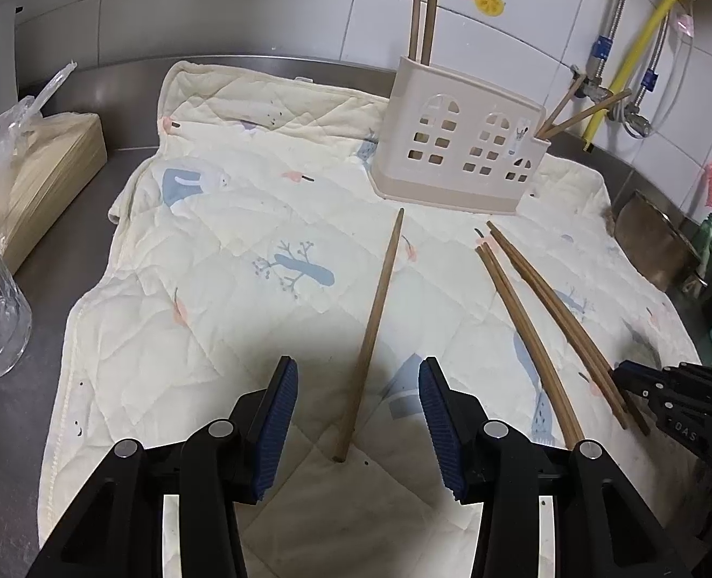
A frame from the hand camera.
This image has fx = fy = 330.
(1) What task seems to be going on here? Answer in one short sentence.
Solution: The gripper seems to be picking up chopsticks to put them in the holder.
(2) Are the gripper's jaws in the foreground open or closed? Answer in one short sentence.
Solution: The gripper's jaws are open.
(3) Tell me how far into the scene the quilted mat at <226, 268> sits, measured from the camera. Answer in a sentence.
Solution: The estimated depth of the quilted mat at <226, 268> from the camera is 0.22 m.
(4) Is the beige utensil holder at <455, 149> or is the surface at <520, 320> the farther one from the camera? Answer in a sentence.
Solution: Between the beige utensil holder at <455, 149> and the surface at <520, 320>, the object deeper in the scene is the beige utensil holder at <455, 149>.
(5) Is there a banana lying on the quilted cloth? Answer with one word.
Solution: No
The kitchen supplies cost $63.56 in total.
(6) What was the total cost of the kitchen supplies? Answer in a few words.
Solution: $63.56
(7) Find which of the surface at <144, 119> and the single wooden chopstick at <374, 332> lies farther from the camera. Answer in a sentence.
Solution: In this photo, of the surface at <144, 119> and the single wooden chopstick at <374, 332>, the more distant one is the surface at <144, 119>.
